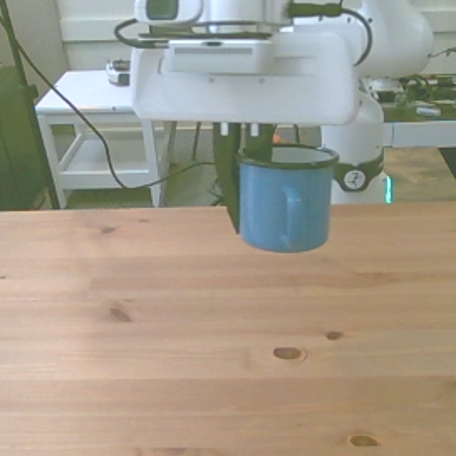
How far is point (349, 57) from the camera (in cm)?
52.5
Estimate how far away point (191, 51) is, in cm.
55.1
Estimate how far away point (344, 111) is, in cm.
52.7
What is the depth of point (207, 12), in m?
0.513
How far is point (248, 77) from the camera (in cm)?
54.0
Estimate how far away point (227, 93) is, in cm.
54.9
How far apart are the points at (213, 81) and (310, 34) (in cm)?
9.1
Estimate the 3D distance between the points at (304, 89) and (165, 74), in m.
0.123
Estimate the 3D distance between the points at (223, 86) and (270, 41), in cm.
5.4
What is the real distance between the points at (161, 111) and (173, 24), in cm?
7.4
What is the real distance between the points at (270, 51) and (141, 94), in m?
0.122
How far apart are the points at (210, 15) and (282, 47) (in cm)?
6.3
